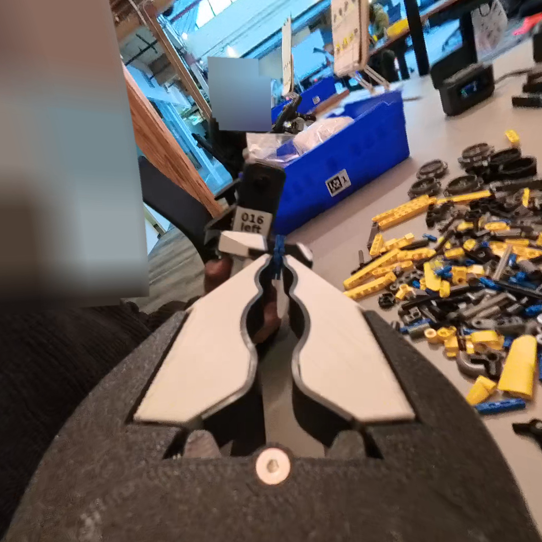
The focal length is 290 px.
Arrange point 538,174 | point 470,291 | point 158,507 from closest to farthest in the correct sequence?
1. point 158,507
2. point 470,291
3. point 538,174

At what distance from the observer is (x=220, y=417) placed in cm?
6.4

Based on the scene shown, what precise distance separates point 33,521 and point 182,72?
642.9 centimetres

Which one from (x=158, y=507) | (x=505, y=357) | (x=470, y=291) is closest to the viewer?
(x=158, y=507)

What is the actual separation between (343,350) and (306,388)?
1.7cm

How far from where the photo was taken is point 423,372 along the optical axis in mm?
72

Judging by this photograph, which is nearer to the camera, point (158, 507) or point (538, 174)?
point (158, 507)

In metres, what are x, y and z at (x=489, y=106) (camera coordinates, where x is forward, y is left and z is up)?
(0.487, -0.374, 0.276)

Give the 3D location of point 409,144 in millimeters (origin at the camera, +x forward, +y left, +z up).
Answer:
(548, -268, 238)

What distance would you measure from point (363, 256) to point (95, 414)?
323 mm

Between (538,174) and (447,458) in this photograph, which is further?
(538,174)

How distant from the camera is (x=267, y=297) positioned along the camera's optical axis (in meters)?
0.274

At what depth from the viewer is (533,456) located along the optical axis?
0.133m

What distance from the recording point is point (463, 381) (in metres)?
0.177

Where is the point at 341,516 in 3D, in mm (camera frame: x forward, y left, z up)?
(43, -12, -40)

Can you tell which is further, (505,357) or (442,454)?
(505,357)

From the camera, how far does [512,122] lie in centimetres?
40.6

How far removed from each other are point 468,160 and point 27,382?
0.505m

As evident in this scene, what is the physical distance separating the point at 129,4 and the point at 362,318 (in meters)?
6.548

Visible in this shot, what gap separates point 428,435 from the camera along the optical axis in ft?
0.189

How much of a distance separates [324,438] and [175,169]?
1.974m

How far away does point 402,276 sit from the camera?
0.908 feet

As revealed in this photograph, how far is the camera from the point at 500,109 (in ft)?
1.490
